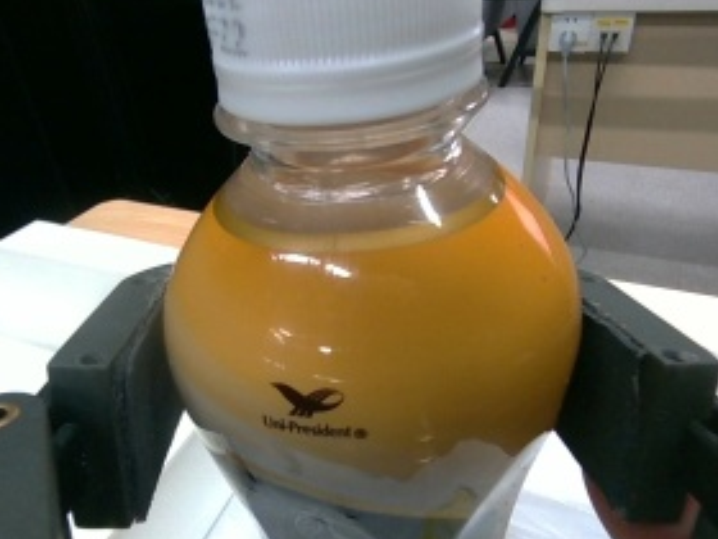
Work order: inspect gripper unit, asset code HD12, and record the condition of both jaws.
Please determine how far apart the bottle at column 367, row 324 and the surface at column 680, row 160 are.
About 150.1 cm.
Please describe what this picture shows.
The picture shows a capped, transparent bottle of orange-coloured liquid between two dark gripper jaws, with a pale surface below and a power outlet with plugged-in cables in the background.
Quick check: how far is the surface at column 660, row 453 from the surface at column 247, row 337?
About 5.8 cm.
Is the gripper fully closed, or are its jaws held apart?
Held apart, around an object
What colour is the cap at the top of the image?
The cap is white.
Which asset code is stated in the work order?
The asset code stated in the work order is HD12.
